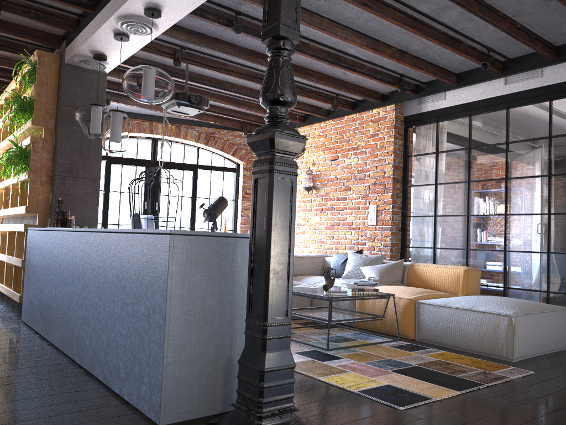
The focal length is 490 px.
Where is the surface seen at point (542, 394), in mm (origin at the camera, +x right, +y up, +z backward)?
(1484, -1023, -2802)

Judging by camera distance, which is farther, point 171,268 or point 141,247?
point 141,247

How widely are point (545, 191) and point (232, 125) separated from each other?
469cm

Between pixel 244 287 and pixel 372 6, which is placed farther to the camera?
pixel 372 6

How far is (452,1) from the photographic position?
357 cm

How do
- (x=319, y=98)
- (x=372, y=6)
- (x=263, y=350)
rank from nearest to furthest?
(x=263, y=350) < (x=372, y=6) < (x=319, y=98)

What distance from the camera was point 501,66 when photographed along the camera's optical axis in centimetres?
494

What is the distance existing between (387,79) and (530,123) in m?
1.53

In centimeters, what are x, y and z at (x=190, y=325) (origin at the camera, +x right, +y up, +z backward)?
(-41, -48, -215)

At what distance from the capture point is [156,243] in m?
2.21

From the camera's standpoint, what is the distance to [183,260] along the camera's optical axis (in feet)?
7.01

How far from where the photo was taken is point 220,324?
2246mm

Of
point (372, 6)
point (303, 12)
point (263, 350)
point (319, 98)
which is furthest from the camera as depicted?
point (319, 98)

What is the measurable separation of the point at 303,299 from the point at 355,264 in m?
0.81

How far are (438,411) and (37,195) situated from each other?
3.96m

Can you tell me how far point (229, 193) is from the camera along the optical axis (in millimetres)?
45802

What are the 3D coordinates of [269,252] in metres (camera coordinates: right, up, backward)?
(-0.06, -0.15, -2.02)

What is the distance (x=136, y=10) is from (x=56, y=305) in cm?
218

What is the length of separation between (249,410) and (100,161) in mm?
3538

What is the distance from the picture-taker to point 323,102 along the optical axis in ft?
20.5

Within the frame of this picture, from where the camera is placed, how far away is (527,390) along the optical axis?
2881 mm

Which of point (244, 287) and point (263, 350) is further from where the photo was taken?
point (244, 287)

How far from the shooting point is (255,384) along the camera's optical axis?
1.98m
